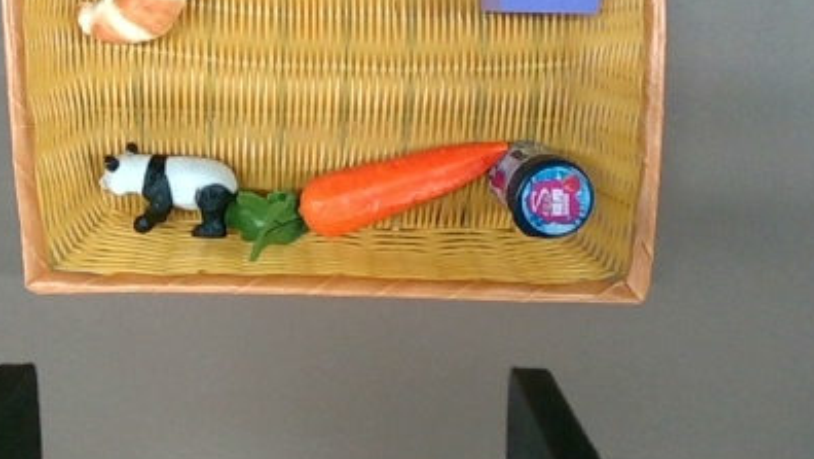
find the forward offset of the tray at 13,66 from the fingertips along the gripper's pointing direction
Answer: Close to 0.323 m.
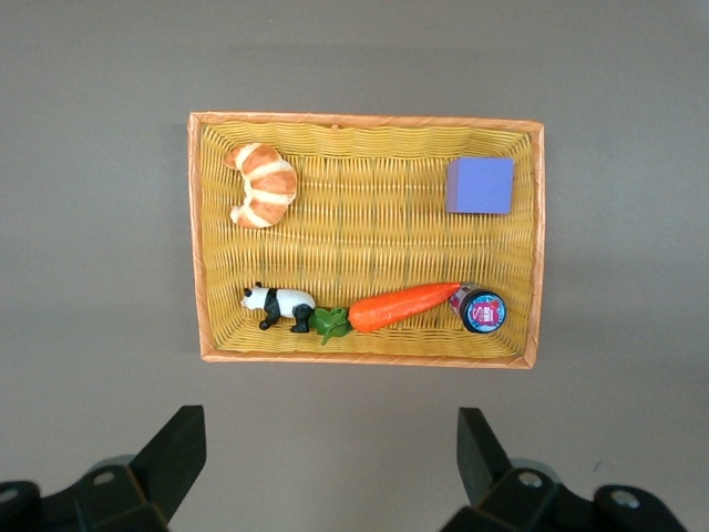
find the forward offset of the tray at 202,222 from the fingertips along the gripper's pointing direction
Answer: Close to 0.335 m.
